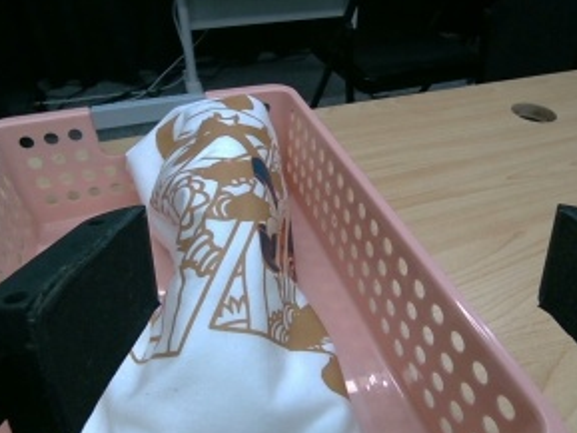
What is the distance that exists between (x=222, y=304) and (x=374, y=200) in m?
0.096

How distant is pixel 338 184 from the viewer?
0.874ft

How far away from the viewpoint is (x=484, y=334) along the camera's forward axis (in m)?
0.161

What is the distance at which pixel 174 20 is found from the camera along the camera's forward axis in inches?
79.24

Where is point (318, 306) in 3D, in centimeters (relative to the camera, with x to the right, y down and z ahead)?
(1.9, 5.7, 27.4)

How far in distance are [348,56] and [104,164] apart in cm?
91.4

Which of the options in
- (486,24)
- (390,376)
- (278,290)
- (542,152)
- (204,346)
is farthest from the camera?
(486,24)

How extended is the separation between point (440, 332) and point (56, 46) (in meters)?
2.229

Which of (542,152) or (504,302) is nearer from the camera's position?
(504,302)

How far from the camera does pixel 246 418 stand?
0.171m

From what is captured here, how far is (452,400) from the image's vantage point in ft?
0.604

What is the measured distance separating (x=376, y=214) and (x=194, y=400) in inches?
4.85

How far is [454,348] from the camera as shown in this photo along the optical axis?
0.178m

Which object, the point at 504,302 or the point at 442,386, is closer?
the point at 442,386

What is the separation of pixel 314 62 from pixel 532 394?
7.515ft

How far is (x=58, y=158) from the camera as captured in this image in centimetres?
31.3

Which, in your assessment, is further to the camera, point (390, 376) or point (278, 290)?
point (390, 376)

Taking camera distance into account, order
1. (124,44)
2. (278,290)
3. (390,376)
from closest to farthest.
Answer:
(278,290), (390,376), (124,44)

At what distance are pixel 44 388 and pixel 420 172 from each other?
368mm

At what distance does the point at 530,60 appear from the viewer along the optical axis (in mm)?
1280

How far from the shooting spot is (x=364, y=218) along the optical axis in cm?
23.9

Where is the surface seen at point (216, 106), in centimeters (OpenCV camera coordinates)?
(-4.7, -7.3, 29.1)

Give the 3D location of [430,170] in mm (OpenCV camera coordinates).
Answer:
(131, -42, 393)
